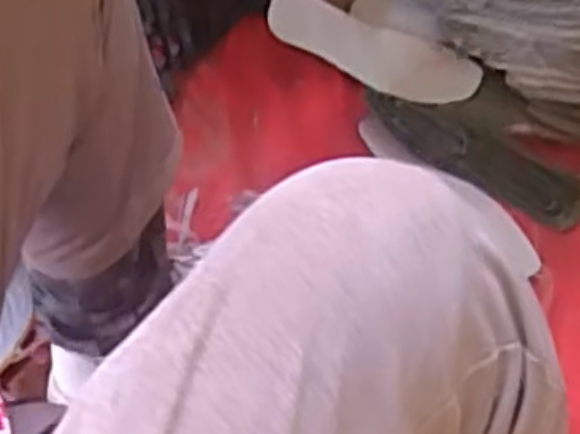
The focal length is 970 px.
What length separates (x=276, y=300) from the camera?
0.323 meters

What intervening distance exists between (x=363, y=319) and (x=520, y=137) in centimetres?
63.6

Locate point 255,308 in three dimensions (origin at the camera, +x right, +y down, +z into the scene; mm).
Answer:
(-11, 31, 325)

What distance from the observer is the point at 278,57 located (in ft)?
3.085

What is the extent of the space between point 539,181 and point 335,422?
605 millimetres

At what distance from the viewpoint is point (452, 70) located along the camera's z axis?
94.3 centimetres

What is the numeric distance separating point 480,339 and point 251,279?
84mm

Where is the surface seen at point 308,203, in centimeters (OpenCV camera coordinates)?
(0.7, -0.5, 34.9)

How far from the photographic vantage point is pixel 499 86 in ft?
3.014

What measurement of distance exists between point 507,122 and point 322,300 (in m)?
0.640

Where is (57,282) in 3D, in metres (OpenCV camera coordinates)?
(-0.163, 0.047, 0.686)

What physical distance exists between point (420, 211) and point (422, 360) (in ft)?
0.178

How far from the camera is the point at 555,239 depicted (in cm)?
85.8

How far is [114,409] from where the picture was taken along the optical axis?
1.083 feet

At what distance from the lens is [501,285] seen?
351 mm

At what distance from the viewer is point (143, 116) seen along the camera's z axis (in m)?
0.603

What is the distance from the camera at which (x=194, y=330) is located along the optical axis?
0.330 metres

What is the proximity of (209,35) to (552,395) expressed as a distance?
0.727m
